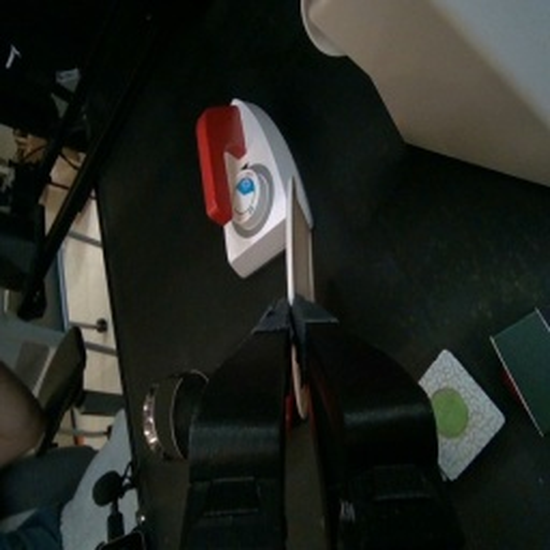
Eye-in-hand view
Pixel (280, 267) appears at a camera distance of 300 mm.
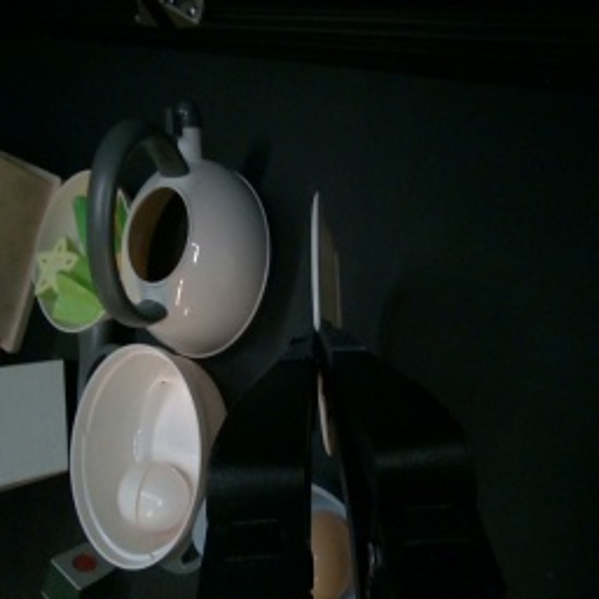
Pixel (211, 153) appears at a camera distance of 399 mm.
